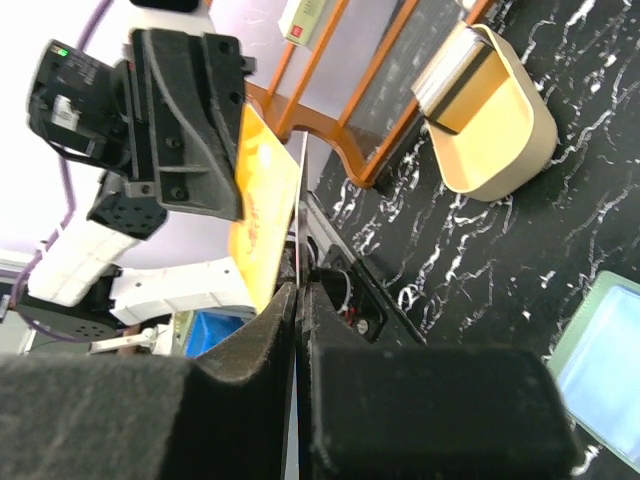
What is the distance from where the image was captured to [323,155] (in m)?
0.778

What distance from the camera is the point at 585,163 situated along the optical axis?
0.315 meters

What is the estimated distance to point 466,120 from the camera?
0.432 meters

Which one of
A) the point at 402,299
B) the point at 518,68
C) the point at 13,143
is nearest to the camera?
the point at 518,68

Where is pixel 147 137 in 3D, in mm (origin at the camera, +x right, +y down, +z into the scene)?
(-106, -65, 239)

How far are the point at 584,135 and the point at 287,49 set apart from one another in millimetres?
434

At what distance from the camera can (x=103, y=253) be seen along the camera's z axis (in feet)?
1.324

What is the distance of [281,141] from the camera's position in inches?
22.34

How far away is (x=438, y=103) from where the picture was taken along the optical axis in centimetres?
41.4

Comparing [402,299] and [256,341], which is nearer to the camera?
[256,341]

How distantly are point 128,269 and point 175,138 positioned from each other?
1.167ft

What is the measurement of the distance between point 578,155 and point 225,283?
0.394 meters

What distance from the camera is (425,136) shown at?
19.97 inches

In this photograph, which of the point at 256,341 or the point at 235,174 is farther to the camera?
the point at 235,174

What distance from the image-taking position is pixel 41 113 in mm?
269

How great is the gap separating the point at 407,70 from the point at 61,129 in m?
0.465

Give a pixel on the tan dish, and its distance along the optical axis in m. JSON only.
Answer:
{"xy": [500, 140], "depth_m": 0.390}

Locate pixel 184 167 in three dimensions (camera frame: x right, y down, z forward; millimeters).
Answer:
(-77, -43, 222)
